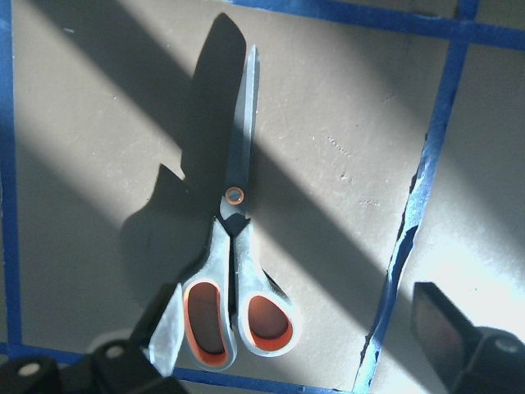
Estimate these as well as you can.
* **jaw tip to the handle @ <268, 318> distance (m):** 0.091
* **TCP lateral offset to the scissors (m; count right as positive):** -0.036
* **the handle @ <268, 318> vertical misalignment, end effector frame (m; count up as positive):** -0.054
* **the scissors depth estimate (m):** 0.235
